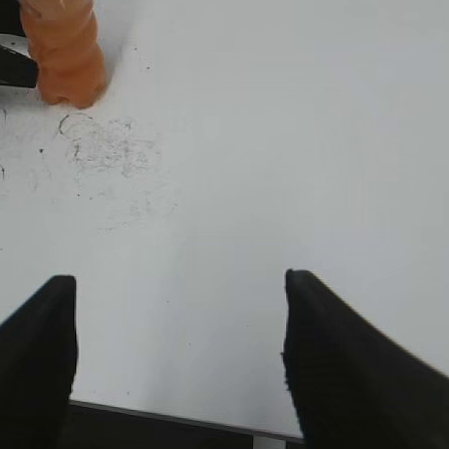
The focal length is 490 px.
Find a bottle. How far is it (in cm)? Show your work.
Pixel: (63, 48)
Opposite edges: (29, 53), (97, 35)
Span in pixels = √((97 - 29)² + (53 - 35)²) = 70 px
Real span ≈ 5.5 cm
Distance = focal length × real span / span in pixels = 490 × 5.5 / 70 = 38.5 cm
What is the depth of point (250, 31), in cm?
49.5
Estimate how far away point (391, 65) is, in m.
0.476
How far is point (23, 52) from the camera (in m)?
0.462
